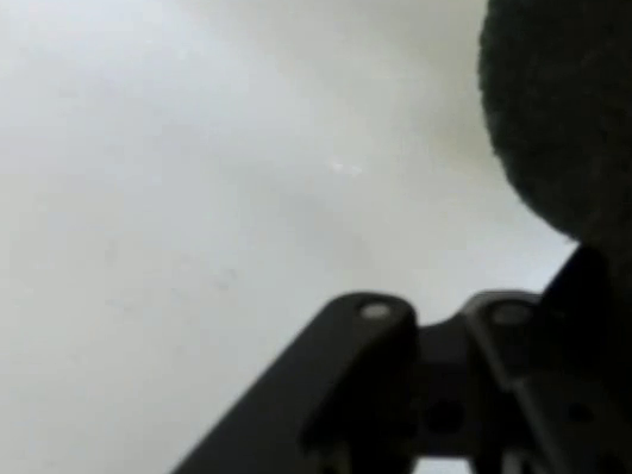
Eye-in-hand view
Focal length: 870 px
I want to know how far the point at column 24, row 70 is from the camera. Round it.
~22 cm
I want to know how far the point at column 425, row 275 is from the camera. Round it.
~25 cm
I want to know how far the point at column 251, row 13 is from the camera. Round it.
~23 cm
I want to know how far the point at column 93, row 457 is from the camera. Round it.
~23 cm
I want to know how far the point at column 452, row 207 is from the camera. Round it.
~24 cm
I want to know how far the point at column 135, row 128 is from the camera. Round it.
~22 cm
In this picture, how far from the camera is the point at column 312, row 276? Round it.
~24 cm
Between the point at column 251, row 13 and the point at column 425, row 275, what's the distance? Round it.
~9 cm
